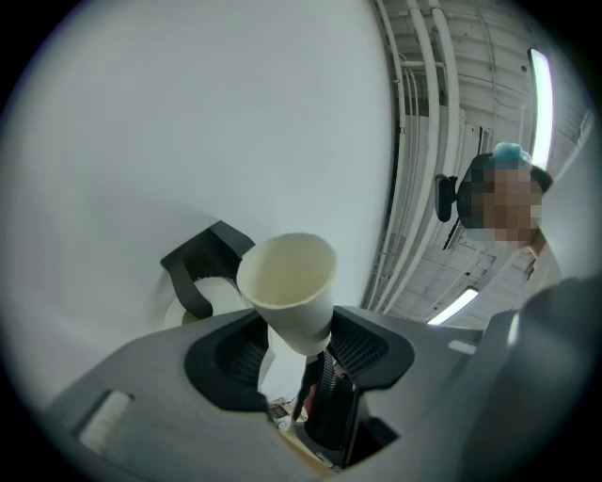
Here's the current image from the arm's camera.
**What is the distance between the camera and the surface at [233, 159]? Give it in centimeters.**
18.9 cm

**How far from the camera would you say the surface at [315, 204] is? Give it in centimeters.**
38.9 cm

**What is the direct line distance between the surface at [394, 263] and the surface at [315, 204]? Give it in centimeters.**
206.5 cm

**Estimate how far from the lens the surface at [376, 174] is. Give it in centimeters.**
81.9 cm

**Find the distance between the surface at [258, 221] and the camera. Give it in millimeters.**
260 mm

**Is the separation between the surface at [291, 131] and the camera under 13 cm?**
nope

